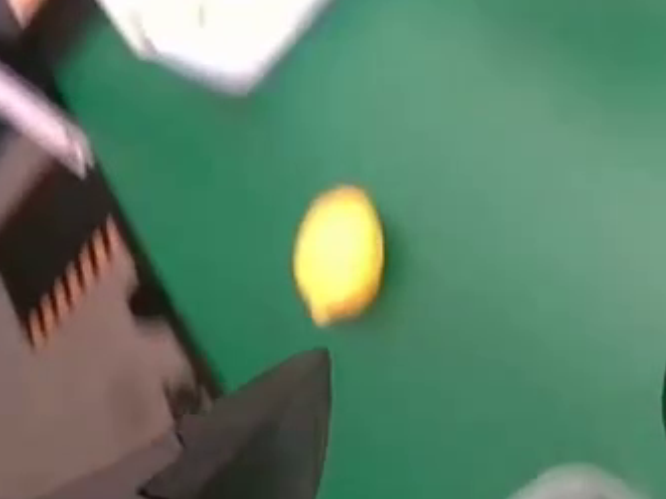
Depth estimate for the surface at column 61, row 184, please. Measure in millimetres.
671
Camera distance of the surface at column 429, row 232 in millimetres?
394
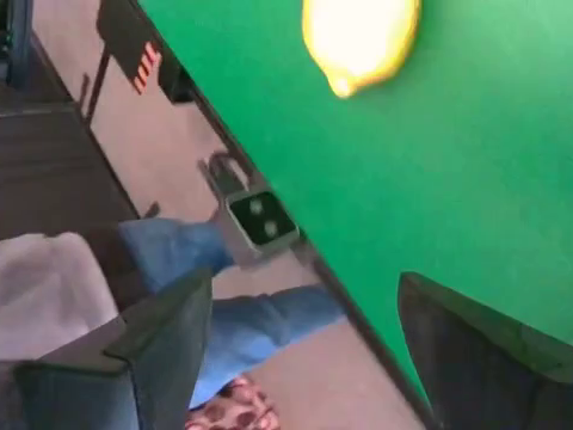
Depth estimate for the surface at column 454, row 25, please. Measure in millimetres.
184
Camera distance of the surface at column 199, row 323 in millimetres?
91
